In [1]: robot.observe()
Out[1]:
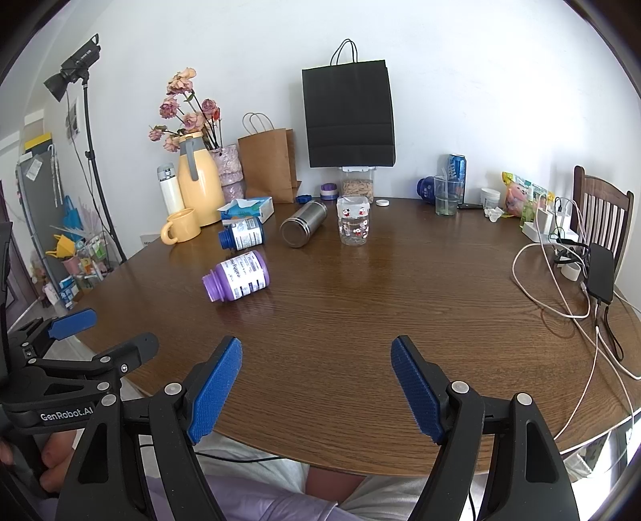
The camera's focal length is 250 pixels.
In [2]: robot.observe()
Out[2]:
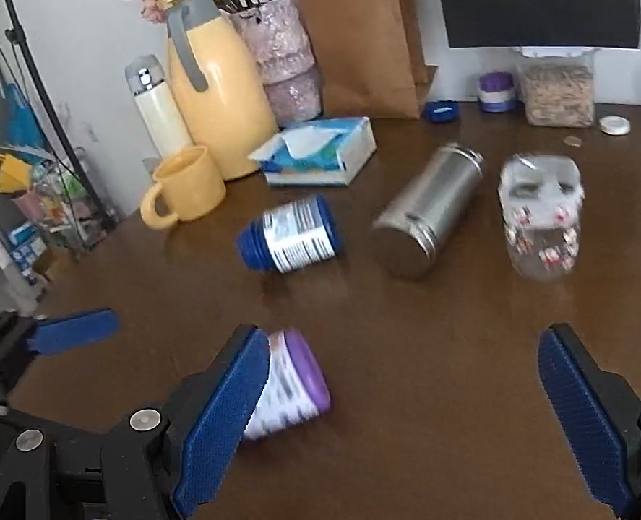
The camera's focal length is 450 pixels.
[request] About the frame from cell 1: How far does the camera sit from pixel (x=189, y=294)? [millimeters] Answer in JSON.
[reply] {"answer_mm": 413}
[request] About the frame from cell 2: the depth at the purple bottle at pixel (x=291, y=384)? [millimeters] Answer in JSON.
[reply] {"answer_mm": 290}
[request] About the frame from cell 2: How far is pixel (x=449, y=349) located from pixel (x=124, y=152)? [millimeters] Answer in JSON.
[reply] {"answer_mm": 1568}
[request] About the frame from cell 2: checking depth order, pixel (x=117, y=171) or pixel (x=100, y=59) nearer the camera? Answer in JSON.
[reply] {"answer": "pixel (x=100, y=59)"}
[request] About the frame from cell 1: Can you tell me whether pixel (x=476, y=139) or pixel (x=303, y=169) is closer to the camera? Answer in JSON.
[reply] {"answer": "pixel (x=476, y=139)"}
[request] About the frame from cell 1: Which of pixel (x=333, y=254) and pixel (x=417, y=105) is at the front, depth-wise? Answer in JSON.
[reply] {"answer": "pixel (x=333, y=254)"}
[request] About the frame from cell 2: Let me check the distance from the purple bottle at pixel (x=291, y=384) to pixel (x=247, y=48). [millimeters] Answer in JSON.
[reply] {"answer_mm": 542}
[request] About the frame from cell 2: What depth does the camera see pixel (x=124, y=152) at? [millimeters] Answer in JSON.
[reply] {"answer_mm": 1554}
